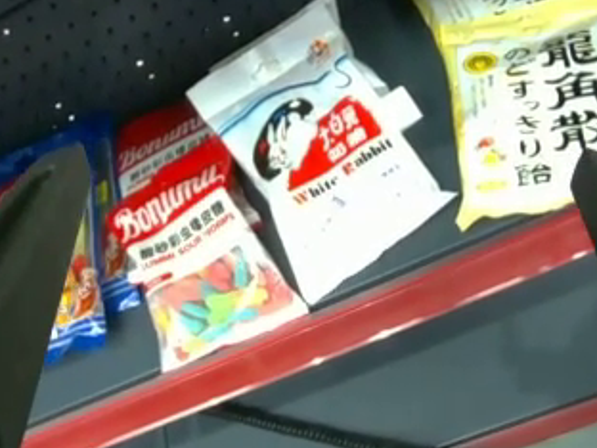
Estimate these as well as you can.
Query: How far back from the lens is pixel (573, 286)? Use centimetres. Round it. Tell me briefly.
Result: Along the camera's viewing axis, pixel (573, 286) is 81 cm out.
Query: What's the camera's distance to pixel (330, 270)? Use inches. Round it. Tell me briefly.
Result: In this image, the depth of pixel (330, 270) is roughly 19 in.
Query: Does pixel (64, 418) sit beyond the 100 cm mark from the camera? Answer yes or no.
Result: no
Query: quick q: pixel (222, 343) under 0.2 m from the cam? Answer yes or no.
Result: no
